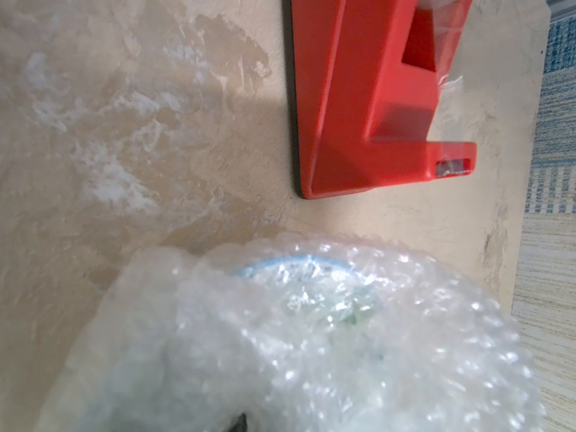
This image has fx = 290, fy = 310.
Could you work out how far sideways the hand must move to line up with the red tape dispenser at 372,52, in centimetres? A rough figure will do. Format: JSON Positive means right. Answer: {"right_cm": 4}
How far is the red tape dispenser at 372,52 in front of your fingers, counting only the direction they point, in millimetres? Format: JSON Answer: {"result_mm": 64}
